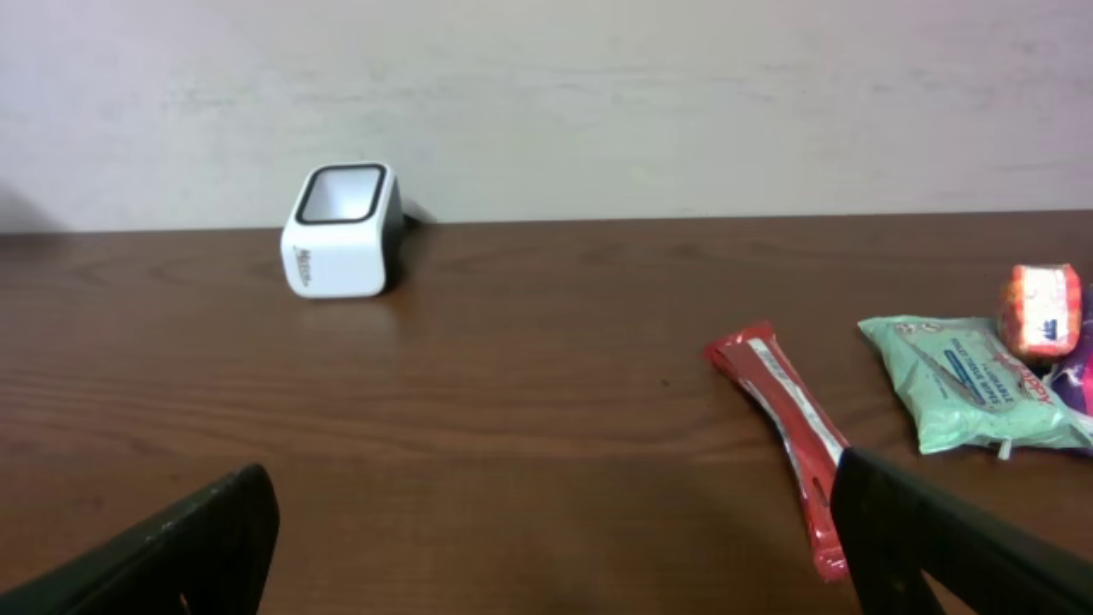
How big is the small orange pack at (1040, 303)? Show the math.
Real size ≈ 5.9 cm
Opposite edges: (1040, 265), (1040, 359)
Apparent size = 359 − 265 = 94 px
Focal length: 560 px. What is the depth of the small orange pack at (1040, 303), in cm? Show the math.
Depth = focal length × real size ÷ apparent size = 560 × 5.9 ÷ 94 = 35.1 cm
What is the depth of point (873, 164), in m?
0.572
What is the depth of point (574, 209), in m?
0.612
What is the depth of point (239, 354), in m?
0.433
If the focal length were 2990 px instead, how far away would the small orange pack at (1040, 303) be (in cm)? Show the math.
Depth = focal length × real size ÷ apparent size = 2990 × 5.9 ÷ 94 = 187.7 cm
